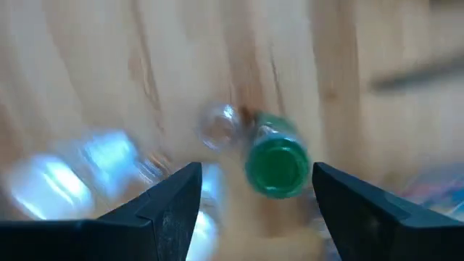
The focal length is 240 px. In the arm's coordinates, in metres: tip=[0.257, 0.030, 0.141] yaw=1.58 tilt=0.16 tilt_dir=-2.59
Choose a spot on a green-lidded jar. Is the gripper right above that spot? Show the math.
Green-lidded jar: pixel (276, 166)
Where the gripper would land: (258, 144)
Gap right in the picture: about 0.012 m
Gap up in the picture: about -0.014 m
Picture right, in the arm's axes = (cos(yaw), sin(yaw)) = (cos(1.58), sin(1.58)) = (-0.009, 1.000)
Picture up, in the arm's axes = (-sin(yaw), cos(yaw)) = (-1.000, -0.009)
Move = gap right * picture right + gap up * picture up = 0.012 * (-0.009, 1.000) + (-0.014) * (-1.000, -0.009) = (0.014, 0.012) m
New position = tip + move = (0.257, 0.030) + (0.014, 0.012) = (0.271, 0.042) m
Distance to move = sqrt(0.014^2 + 0.012^2) = 0.018 m
Lined up (within 0.02 m)? 0.018 < 0.02, so yes
